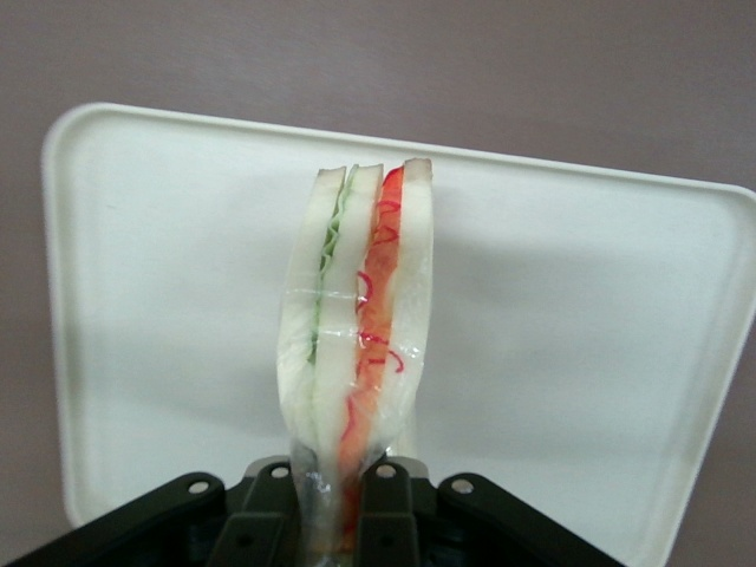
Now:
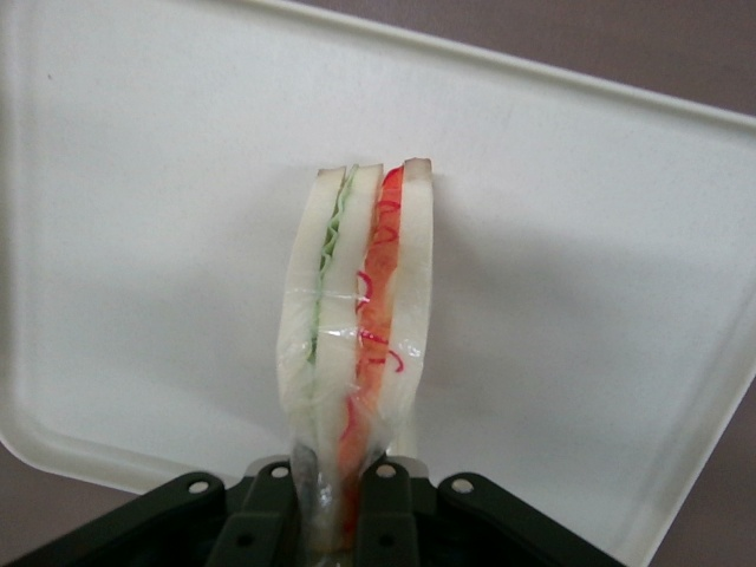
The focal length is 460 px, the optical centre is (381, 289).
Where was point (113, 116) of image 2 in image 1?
[167, 228]
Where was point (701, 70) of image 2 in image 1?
[651, 143]
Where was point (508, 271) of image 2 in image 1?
[518, 318]
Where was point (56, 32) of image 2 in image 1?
[114, 166]
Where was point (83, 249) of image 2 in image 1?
[144, 344]
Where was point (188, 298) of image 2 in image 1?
[242, 375]
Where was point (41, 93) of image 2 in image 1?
[103, 217]
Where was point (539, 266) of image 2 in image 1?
[543, 311]
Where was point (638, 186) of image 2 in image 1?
[616, 237]
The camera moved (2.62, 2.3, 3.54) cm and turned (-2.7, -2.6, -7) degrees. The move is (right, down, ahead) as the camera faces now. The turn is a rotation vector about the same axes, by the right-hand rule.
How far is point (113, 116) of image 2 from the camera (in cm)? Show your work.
Match in image 1: (167, 228)
Lens distortion: small
Without the rotation = (167, 228) rotated by (2.7, 2.6, 7) degrees = (200, 183)
Disparity in x = 200 − 113 = 87 px
Pixels from centre = 200 − 381 = -181 px
Depth = (focal length × move right − pixels from centre × move ahead) / disparity = (460 × 2.62 − (-181) × 3.54) / 87 = (1205.2 − (-640.74)) / 87 = 1845.94 / 87 = 21.2 cm
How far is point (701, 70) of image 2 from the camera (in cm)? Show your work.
Match in image 1: (651, 143)
Lens distortion: small
Without the rotation = (651, 143) rotated by (2.7, 2.6, 7) degrees = (702, 151)
Disparity in y = 151 − 70 = 81 px
Pixels from centre = 151 − 289 = -138 px
Depth = (focal length × move down − pixels from centre × move ahead) / disparity = (460 × 2.3 − (-138) × 3.54) / 81 = (1058 − (-488.52)) / 81 = 1546.52 / 81 = 19.1 cm
